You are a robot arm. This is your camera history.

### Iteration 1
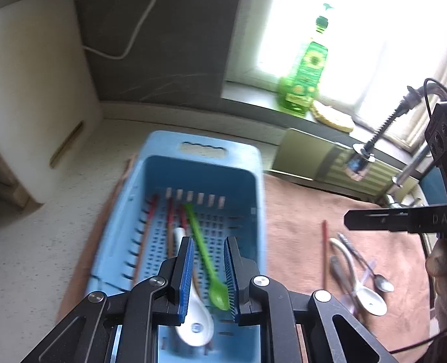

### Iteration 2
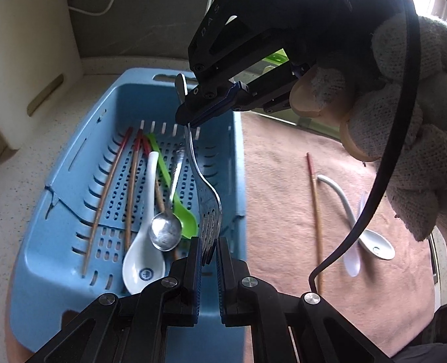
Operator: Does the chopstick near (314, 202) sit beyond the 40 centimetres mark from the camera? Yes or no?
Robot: No
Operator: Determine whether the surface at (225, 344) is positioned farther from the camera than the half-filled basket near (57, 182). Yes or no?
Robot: No
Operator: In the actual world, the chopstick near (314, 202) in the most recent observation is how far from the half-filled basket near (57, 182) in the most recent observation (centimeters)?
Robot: About 30 centimetres
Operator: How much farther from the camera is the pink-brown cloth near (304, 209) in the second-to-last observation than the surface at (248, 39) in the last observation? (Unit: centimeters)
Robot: 25 centimetres
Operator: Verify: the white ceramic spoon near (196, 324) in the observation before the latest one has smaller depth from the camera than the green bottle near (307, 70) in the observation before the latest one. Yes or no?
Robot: Yes
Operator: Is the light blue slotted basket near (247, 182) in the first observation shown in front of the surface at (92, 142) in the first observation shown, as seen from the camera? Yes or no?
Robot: Yes
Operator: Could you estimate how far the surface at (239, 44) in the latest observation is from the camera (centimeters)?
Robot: About 9 centimetres
